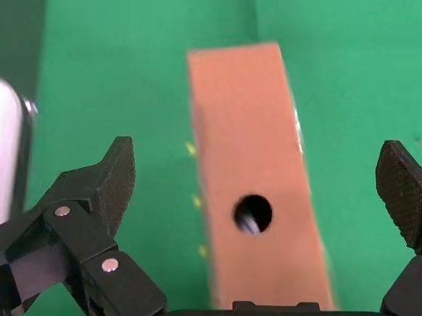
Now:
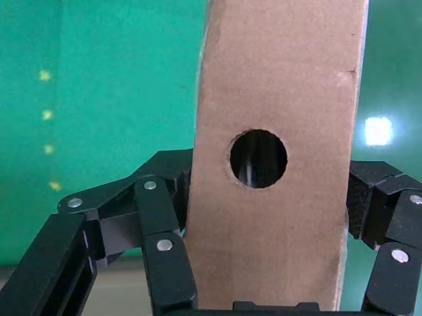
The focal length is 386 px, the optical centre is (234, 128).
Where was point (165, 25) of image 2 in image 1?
[371, 62]
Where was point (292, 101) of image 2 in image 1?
moved
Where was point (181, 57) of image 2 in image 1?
[399, 99]
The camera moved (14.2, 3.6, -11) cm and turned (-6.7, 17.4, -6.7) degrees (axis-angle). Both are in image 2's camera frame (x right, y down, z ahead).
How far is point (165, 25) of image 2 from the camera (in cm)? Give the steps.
Same point in image 1: (371, 62)
Lens distortion: small
Without the rotation = (371, 62) rotated by (6.7, -17.4, 6.7) degrees = (259, 29)
Shift in x = 259 - 165 = 94 px
Pixels from centre = 259 - 234 = 25 px
Depth = (focal length × move right - pixels from centre × move ahead) / shift = (386 × 14.2 - 25 × (-11)) / 94 = (5481.2 - (-275)) / 94 = 5756.2 / 94 = 61.2 cm
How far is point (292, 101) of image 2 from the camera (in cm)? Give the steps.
Same point in image 1: it moved, so can't triangulate
Estimated depth ≈ 12.0 cm
